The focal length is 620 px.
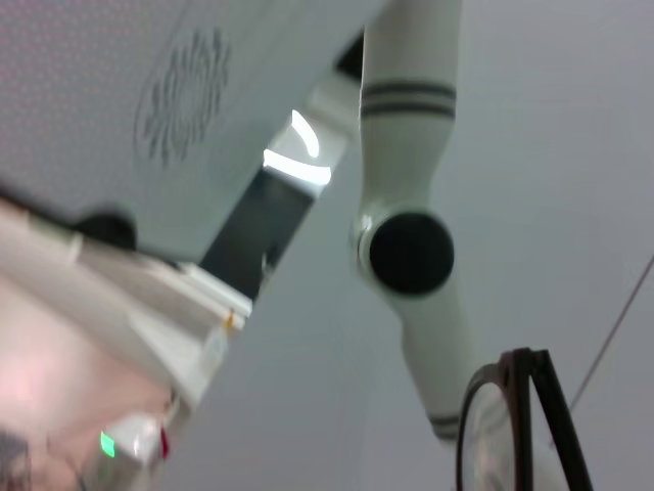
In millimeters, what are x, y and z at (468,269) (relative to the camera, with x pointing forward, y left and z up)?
(641, -139, -23)

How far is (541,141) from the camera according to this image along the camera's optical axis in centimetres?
65.0

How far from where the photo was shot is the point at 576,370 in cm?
62.1

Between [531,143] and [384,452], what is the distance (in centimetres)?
35.3

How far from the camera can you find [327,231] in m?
0.66

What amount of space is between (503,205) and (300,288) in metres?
0.23

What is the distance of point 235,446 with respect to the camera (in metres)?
0.64

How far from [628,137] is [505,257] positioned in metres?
0.18

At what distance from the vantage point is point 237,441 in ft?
2.11

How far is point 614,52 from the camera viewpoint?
0.65 metres

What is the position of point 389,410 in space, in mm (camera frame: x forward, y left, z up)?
(631, -57, -167)

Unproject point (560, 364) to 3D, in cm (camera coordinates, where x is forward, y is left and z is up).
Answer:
(62.3, -22.6, -11.7)

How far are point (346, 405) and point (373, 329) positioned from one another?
8.2cm

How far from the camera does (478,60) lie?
2.187 ft

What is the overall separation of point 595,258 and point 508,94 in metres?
0.19

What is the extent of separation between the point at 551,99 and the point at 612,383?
11.62 inches

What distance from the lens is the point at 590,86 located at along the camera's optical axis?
65.1 centimetres

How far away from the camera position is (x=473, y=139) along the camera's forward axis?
0.66 metres
